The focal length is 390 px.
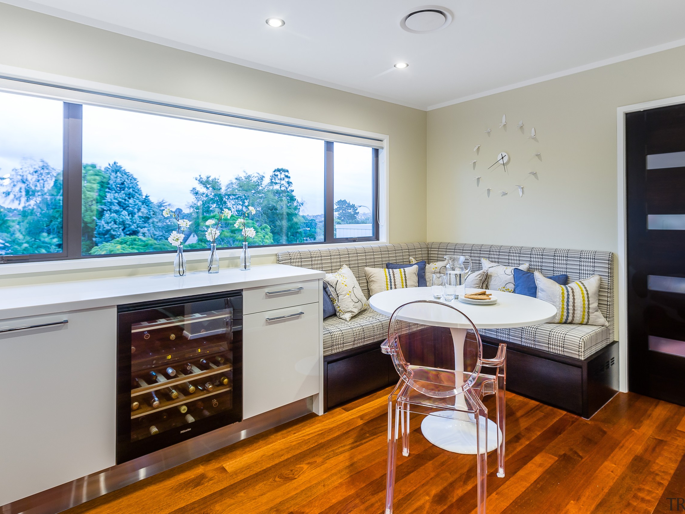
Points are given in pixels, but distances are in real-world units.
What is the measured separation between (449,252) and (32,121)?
11.0ft

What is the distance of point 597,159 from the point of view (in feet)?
9.83

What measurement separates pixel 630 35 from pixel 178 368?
3.38 metres

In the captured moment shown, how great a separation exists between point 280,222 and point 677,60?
3005 mm

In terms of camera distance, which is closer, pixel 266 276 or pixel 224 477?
pixel 224 477

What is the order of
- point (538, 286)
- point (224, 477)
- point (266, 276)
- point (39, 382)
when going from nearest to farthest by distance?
point (39, 382), point (224, 477), point (266, 276), point (538, 286)

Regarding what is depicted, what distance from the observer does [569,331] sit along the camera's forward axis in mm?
2628

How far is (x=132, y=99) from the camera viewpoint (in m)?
2.44

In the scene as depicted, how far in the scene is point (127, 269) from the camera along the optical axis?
244 cm

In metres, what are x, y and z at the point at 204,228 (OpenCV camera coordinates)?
(-0.99, -0.20, 2.85)

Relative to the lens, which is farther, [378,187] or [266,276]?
[378,187]

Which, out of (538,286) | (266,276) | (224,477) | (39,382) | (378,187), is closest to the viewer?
(39,382)

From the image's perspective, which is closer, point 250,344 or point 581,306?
point 250,344

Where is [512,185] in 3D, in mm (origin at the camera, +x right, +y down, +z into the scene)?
(1527, -644, 3530)

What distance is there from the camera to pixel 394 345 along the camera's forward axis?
5.88 feet

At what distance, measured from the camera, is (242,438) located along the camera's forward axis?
2.33 meters

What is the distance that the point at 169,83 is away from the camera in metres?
2.56

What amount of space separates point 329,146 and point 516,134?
1.65 m

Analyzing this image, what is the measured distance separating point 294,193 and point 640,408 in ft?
9.69

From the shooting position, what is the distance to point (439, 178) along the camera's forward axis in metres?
4.11

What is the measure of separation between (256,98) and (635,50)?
8.90 ft

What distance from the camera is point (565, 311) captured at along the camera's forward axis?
2.79m

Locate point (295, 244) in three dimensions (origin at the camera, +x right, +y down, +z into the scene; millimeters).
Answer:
(-396, -104, 3359)
